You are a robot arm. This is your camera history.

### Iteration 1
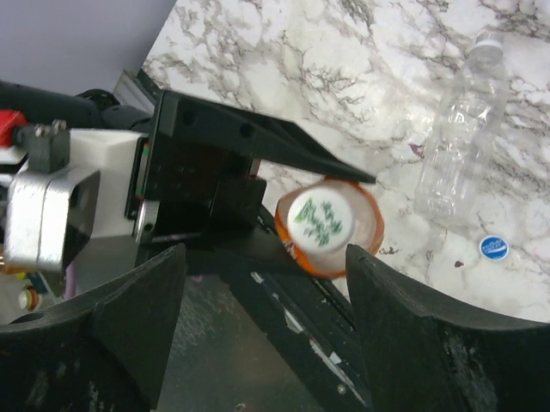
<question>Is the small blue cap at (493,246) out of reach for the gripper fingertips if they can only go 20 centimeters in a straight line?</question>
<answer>Yes</answer>
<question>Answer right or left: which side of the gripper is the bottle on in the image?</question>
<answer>right</answer>

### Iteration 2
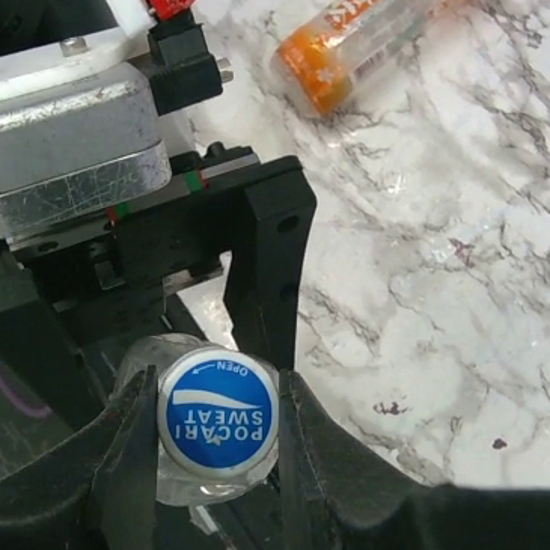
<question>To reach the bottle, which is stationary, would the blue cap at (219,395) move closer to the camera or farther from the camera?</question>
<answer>farther</answer>
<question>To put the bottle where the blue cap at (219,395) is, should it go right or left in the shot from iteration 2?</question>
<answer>left</answer>
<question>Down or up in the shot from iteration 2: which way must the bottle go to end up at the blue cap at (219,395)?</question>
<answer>down</answer>
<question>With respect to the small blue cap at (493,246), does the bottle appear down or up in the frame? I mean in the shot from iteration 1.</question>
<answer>up</answer>
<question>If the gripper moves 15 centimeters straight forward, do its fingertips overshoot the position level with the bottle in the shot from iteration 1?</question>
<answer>No</answer>
